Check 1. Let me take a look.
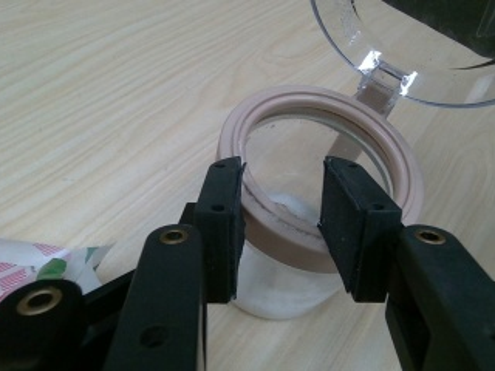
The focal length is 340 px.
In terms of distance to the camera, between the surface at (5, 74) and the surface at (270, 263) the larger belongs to the surface at (5, 74).
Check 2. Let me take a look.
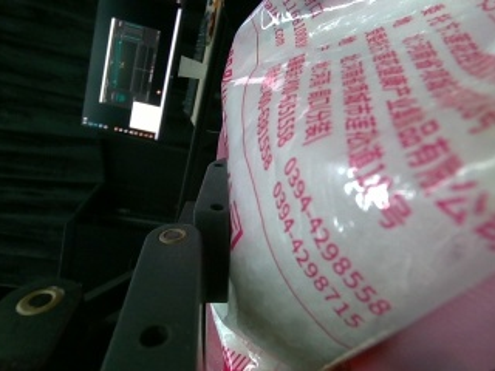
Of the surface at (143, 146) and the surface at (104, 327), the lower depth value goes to the surface at (104, 327).
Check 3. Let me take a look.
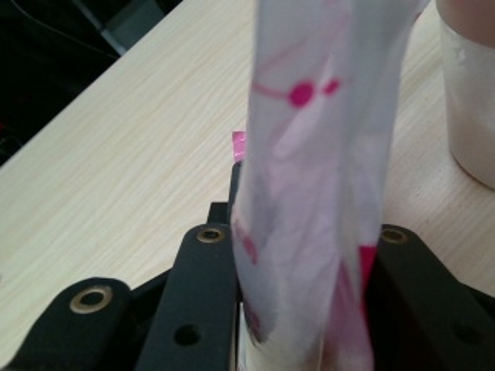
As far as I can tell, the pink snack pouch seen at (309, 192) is 6.1 cm from the camera.
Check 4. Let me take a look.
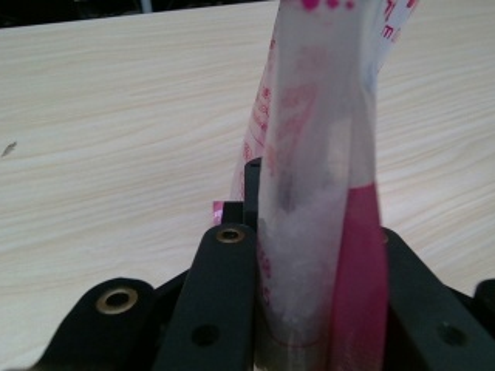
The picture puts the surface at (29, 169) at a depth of 23.1 cm.
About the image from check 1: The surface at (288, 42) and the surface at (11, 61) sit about 23.5 cm from each other.
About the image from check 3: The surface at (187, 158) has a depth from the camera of 26.4 cm.
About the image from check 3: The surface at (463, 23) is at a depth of 9.2 cm.
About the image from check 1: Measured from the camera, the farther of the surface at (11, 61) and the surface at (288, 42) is the surface at (288, 42).
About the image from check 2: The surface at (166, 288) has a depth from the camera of 6.4 cm.
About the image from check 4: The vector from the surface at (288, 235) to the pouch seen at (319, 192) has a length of 1.1 cm.
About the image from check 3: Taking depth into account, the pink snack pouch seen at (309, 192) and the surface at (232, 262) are 2.3 cm apart.
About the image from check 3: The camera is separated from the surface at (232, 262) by 7.1 cm.
